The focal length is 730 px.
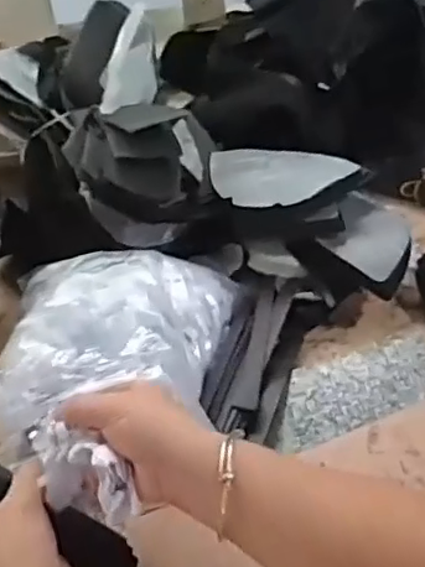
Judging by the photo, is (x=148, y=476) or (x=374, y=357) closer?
(x=148, y=476)

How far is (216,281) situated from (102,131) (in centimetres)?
19.4

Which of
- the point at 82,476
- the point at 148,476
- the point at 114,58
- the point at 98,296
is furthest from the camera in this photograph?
the point at 114,58

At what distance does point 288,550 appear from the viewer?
1.404ft

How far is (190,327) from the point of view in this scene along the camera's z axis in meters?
0.68

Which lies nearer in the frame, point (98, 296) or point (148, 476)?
point (148, 476)

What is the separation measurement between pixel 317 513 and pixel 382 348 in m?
0.28

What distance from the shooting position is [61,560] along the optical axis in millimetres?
501

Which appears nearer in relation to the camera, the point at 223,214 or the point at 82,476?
the point at 82,476

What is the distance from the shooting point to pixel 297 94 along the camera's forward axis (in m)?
0.88

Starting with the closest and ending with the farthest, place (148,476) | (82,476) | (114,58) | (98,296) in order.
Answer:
(148,476)
(82,476)
(98,296)
(114,58)

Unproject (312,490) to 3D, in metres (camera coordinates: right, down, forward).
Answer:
(0.059, 0.121, 0.428)

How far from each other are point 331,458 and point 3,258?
442 mm

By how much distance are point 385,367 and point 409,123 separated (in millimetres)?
357

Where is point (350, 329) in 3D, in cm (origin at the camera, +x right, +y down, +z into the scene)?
(13.7, 4.5, 71.5)

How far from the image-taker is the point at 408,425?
0.61 m

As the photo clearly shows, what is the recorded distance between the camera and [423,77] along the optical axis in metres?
0.87

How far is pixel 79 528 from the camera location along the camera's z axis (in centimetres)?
52.9

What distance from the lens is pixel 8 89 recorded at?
0.79 metres

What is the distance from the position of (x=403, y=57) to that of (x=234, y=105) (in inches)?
8.61

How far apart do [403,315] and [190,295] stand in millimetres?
216

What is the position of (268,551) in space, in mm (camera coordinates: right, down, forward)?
(33, 156, 431)

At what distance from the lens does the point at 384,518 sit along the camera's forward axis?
0.41m
